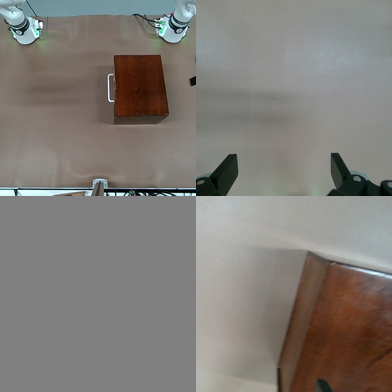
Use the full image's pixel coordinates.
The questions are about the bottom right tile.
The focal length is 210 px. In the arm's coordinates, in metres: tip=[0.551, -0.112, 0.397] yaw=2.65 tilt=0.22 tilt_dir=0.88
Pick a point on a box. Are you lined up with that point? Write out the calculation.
Box: pixel (362, 351)
Where the gripper would land: (268, 287)
Offset right in the image ≈ 0.167 m
Offset up in the image ≈ -0.072 m
Image right, in the arm's axes = (cos(yaw), sin(yaw)) = (cos(2.65), sin(2.65)) = (-0.882, 0.472)
Image up, in the arm's axes = (-sin(yaw), cos(yaw)) = (-0.472, -0.882)
Move = offset right × image right + offset up × image up = 0.167 × (-0.882, 0.472) + (-0.072) × (-0.472, -0.882) = (-0.113, 0.142) m
New position = tip + move = (0.551, -0.112) + (-0.113, 0.142) = (0.438, 0.030) m
Distance to move = √((-0.113)² + 0.142²) = 0.181 m
Lined up (within 0.02 m)? 0.181 ≥ 0.02, so no
